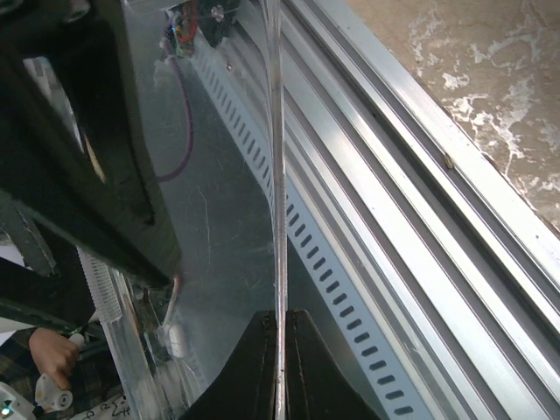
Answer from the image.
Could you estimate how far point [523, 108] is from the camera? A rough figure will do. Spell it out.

Sixteen centimetres.

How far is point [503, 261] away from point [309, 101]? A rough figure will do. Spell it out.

Seventeen centimetres.

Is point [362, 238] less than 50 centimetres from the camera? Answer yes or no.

Yes.

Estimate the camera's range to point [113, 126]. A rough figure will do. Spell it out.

Nine centimetres.

